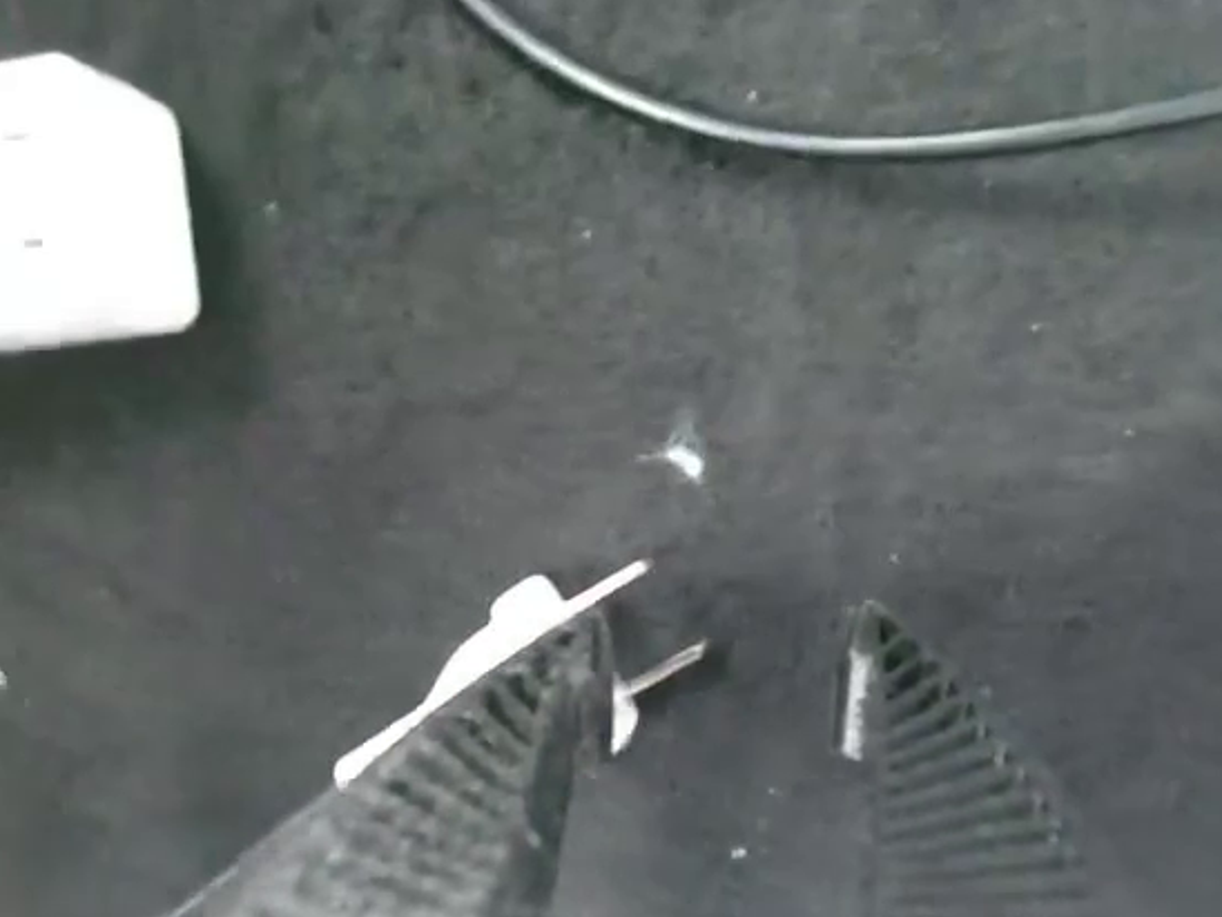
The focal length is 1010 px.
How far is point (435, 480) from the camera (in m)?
0.134
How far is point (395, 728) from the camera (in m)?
0.136
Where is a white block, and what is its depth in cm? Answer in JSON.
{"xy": [79, 206], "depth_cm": 12.2}
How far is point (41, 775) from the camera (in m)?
0.145
